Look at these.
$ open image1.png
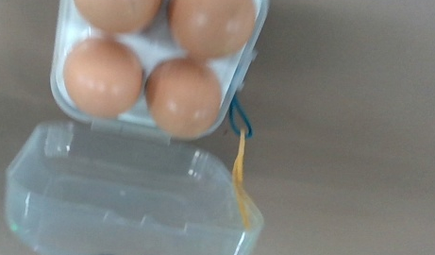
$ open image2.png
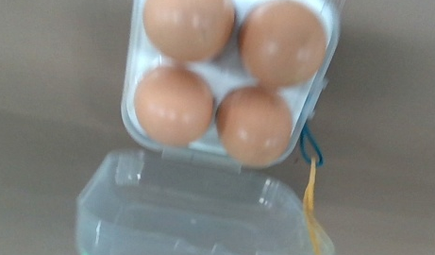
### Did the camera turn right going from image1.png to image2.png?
No

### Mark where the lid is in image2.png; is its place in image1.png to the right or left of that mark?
Left

